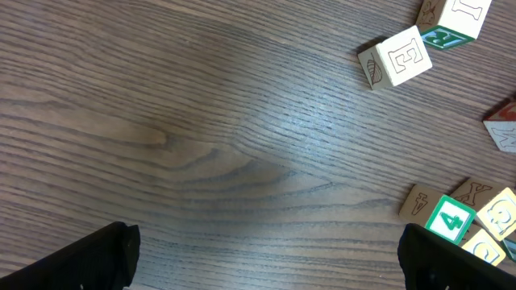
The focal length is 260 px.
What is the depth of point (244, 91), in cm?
19.7
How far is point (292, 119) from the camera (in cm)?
20.2
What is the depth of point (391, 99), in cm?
20.6
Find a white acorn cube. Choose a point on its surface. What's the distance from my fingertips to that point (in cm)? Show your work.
Where the fingertips would meet: at (256, 238), depth ≈ 9.5 cm
White acorn cube: at (395, 60), depth ≈ 17.2 cm
Ahead = object depth - fingertip depth = 17.2 - 9.5 = 7.7 cm
Right of the fingertips ≈ 9.2 cm
Down from the fingertips ≈ -9.0 cm
Total distance = √(ahead² + right² + down²) = √(7.7² + 9.2² + (-9.0)²) = 15.0 cm
